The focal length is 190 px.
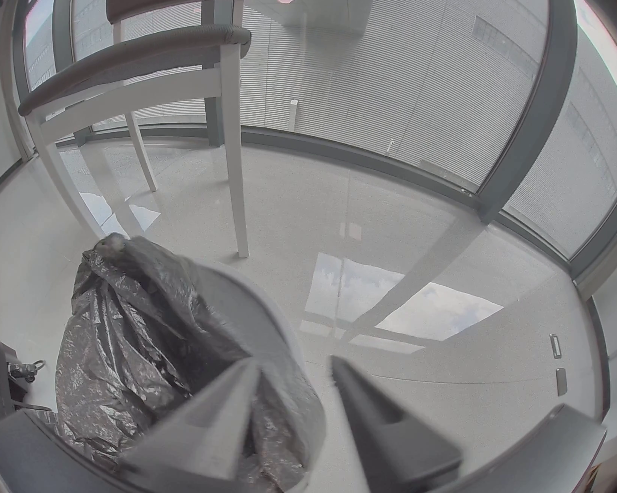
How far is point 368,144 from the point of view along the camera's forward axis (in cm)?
91.9

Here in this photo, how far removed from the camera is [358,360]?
0.354 meters

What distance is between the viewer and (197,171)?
70.4 cm

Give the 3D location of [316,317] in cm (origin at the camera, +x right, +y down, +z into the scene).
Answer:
(1.9, 15.0, 39.9)

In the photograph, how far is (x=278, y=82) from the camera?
76.7cm

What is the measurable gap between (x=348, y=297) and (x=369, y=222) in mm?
307

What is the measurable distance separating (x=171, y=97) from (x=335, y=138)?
0.873 metres

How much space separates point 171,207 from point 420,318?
0.804m

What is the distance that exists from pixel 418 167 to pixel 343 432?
113.8 cm

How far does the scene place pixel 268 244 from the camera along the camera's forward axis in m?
0.512

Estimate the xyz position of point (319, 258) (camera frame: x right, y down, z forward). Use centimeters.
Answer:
(2.8, 3.0, 50.9)

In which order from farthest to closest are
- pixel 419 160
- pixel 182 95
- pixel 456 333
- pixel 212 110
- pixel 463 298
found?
pixel 419 160 > pixel 212 110 > pixel 463 298 > pixel 456 333 > pixel 182 95

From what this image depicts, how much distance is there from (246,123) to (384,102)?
709 mm

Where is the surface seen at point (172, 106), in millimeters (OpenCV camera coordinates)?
(-783, -855, 851)

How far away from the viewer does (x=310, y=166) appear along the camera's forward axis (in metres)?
0.841

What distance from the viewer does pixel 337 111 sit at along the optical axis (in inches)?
32.80

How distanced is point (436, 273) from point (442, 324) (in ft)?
0.559

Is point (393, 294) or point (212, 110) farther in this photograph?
point (212, 110)

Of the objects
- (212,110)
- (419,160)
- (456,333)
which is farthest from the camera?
(419,160)

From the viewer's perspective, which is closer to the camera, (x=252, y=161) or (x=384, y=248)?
(x=384, y=248)

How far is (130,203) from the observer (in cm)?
53.3

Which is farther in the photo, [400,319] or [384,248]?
[384,248]

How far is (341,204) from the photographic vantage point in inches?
27.00
